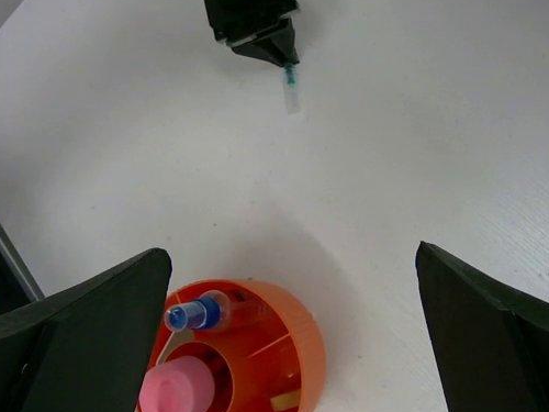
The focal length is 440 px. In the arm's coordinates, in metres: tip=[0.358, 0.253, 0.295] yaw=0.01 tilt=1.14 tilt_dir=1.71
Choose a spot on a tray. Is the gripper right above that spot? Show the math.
Tray: at (307, 356)
Spot straight below the gripper: (383, 287)
Gap right in the picture ≈ -0.052 m
Gap up in the picture ≈ -0.053 m
Picture right, in the arm's axes = (cos(yaw), sin(yaw)) = (cos(0.01), sin(0.01)) = (1.000, 0.010)
Picture up, in the arm's axes = (-sin(yaw), cos(yaw)) = (-0.010, 1.000)
Move = gap right × picture right + gap up × picture up = -0.052 × (1.000, 0.010) + (-0.053) × (-0.010, 1.000) = (-0.051, -0.054) m
New position = tip + move = (0.358, 0.253) + (-0.051, -0.054) = (0.307, 0.199) m
Length of the move = √((-0.051)² + (-0.054)²) = 0.074 m
Lined up (within 0.02 m)? 0.074 ≥ 0.02, so no
